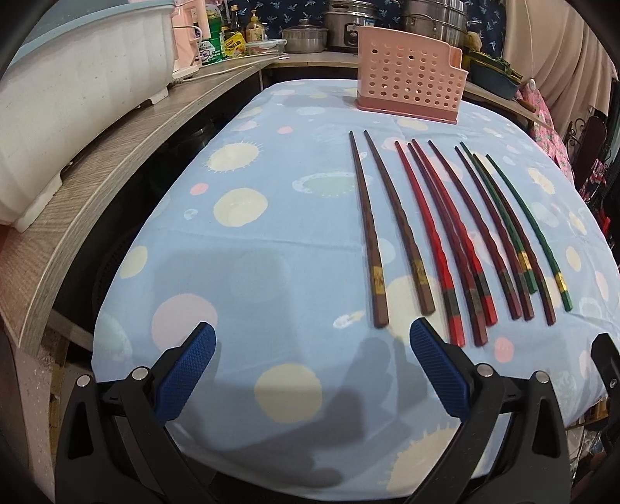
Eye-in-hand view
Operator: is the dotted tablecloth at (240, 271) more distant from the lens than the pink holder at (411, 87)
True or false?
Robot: false
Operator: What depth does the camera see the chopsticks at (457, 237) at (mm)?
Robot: 165
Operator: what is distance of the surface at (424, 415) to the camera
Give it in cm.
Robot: 9.6
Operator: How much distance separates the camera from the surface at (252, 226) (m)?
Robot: 0.181
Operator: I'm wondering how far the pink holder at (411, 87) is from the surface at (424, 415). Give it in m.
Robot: 0.402
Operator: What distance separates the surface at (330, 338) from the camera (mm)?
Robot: 128
